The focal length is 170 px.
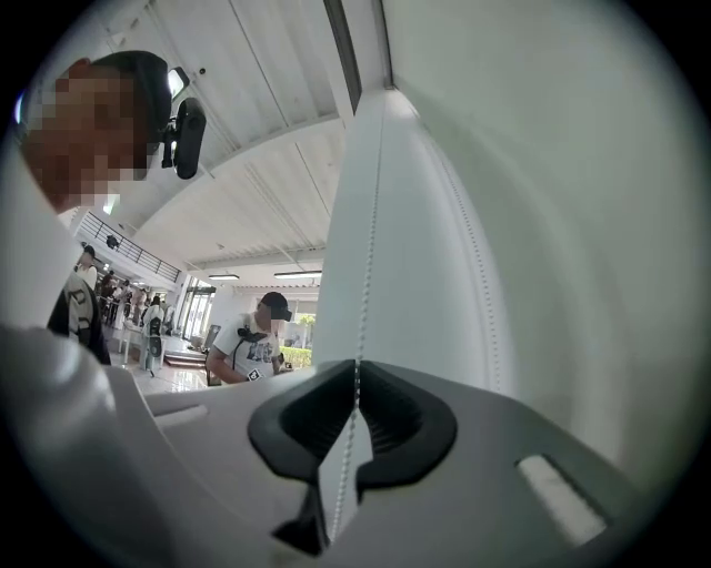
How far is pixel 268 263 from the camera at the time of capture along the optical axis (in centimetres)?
318.7

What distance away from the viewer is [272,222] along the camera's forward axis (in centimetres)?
238.0

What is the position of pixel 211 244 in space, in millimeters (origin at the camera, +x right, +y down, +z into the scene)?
(-3162, -805, 2919)

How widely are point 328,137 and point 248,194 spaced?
133.5 centimetres

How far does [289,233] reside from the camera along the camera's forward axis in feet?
8.70

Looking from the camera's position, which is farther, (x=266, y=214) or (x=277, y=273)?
(x=277, y=273)

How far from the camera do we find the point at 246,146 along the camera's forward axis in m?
1.22

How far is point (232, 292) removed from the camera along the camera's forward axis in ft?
13.00

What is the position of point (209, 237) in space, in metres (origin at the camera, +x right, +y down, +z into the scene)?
(-2.994, -0.886, 2.686)

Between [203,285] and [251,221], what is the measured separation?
3.31 m

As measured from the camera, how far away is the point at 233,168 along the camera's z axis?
1374 millimetres

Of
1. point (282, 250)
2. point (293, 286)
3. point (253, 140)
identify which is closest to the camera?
point (253, 140)

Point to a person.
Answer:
(250,340)

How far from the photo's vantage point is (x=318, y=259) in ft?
9.81

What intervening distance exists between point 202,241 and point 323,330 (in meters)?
4.26

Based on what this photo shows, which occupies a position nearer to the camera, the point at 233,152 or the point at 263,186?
the point at 233,152

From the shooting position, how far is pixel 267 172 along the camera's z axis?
157.4 cm

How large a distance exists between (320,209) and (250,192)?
96.6cm

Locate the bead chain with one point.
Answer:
(372, 221)
